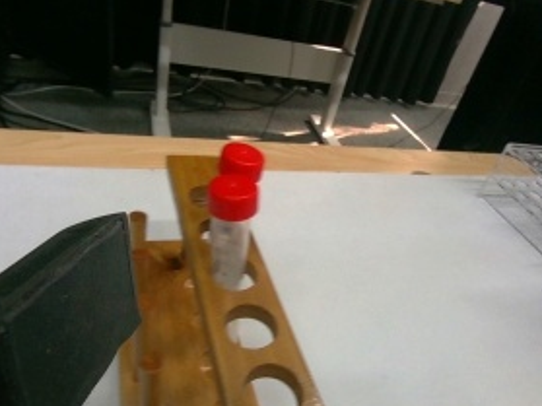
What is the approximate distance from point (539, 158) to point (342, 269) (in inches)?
11.61

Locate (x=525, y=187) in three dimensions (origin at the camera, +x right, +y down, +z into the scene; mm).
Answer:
(320, -20, 507)

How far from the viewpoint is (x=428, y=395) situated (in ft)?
0.863

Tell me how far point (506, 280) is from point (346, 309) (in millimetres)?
178

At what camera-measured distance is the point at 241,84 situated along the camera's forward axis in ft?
7.474

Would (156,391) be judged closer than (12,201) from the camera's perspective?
Yes

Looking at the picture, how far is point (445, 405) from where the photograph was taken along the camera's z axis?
25.9 cm

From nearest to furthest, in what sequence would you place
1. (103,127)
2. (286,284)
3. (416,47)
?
1. (286,284)
2. (103,127)
3. (416,47)

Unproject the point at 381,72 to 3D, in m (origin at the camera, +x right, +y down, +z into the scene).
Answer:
(0.641, -0.751, 2.415)

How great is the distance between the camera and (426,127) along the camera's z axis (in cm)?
238.0

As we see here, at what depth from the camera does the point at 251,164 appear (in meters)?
0.190

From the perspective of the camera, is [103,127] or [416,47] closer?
[103,127]

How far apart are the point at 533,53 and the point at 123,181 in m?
1.444

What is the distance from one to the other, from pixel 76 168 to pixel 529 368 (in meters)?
0.401

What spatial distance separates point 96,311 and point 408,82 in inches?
106.56

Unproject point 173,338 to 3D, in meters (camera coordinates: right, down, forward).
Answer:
(-0.055, 0.078, 0.243)

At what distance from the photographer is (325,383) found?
256 mm

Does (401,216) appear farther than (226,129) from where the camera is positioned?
No

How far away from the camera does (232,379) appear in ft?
0.506

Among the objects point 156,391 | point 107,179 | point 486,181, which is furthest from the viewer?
point 486,181

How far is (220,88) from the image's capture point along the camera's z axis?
2169mm

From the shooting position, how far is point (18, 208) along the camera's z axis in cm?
32.6

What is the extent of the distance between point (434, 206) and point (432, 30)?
2.253 metres
